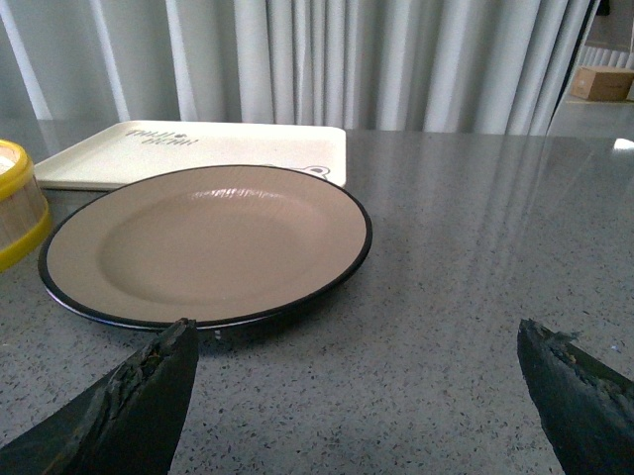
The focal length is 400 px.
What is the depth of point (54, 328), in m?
0.260
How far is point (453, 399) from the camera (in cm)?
21.5
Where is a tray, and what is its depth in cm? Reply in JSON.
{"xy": [188, 152], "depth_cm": 57.9}
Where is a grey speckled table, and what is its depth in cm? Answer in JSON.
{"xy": [476, 246], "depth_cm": 36.1}
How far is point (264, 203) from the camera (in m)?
0.360
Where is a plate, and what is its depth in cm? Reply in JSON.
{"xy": [199, 242], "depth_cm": 32.0}
